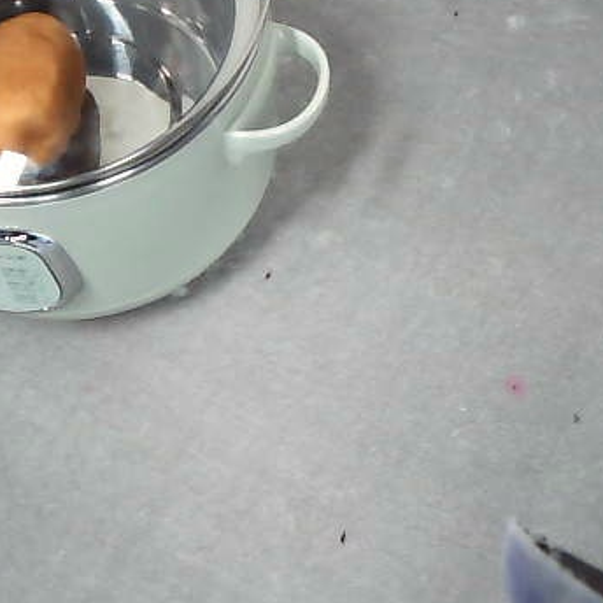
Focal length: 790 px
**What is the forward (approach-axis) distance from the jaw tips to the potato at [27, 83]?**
32.1 centimetres

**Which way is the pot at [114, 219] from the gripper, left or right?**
left

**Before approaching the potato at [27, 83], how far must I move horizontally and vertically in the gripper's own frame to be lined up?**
left: 11.2 centimetres, up: 7.3 centimetres

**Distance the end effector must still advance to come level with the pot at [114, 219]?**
26.5 centimetres

